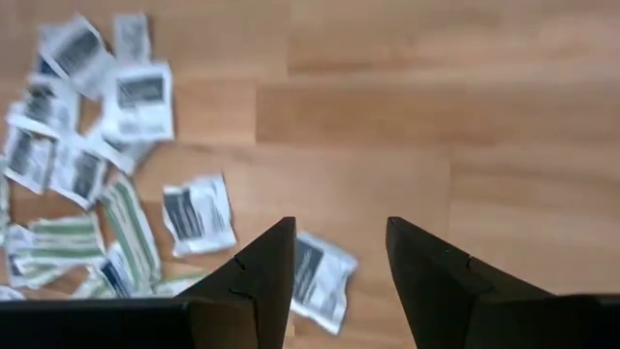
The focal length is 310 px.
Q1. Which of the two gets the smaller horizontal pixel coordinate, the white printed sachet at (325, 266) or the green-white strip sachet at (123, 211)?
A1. The green-white strip sachet

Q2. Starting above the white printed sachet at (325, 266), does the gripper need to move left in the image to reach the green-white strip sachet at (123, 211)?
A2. Yes

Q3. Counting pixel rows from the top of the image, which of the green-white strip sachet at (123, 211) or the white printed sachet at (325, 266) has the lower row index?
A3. The green-white strip sachet

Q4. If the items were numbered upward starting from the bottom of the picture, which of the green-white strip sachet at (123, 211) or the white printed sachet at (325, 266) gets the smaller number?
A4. The white printed sachet

